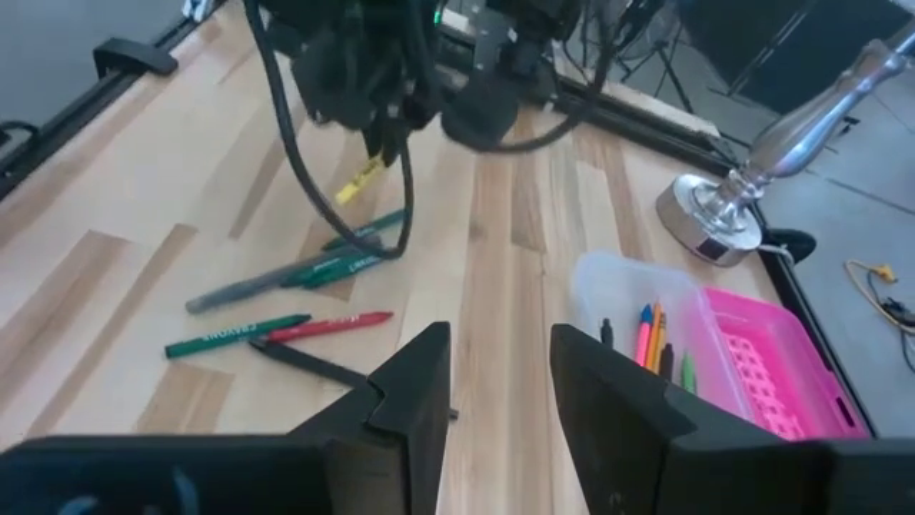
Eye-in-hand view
- Determine whether the red crayon at (369, 319) or the orange pencil at (655, 312) is closer to the gripper's fingertip.
- The red crayon
